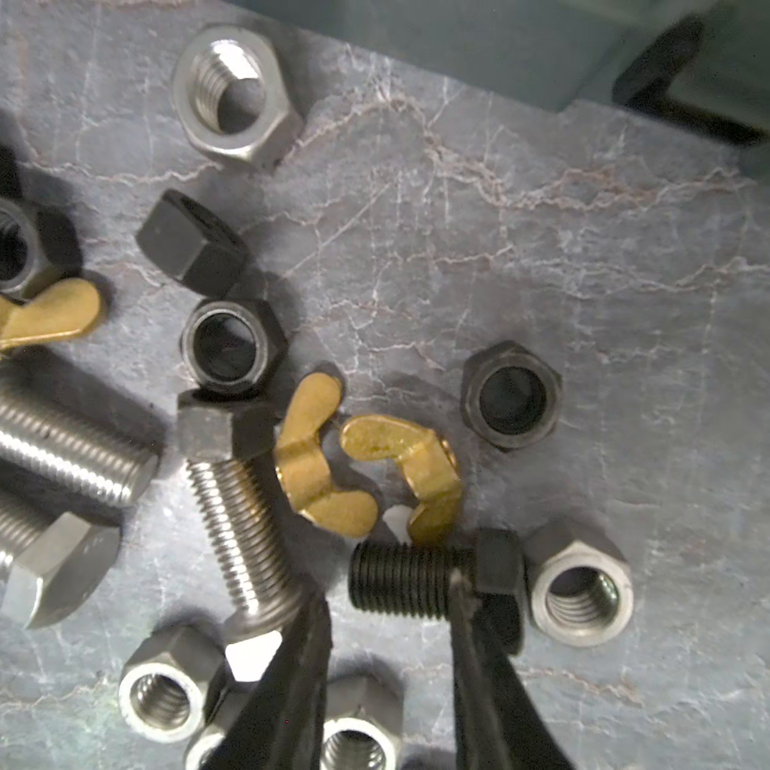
To shift the view from the black hex bolt at column 399, row 579 toward the brass wing nut at column 1, row 325, should the camera pan right or left?
=> left
If this photo were flipped vertically, would the brass wing nut at column 1, row 325 appear on the left or right side of the gripper?
=> left
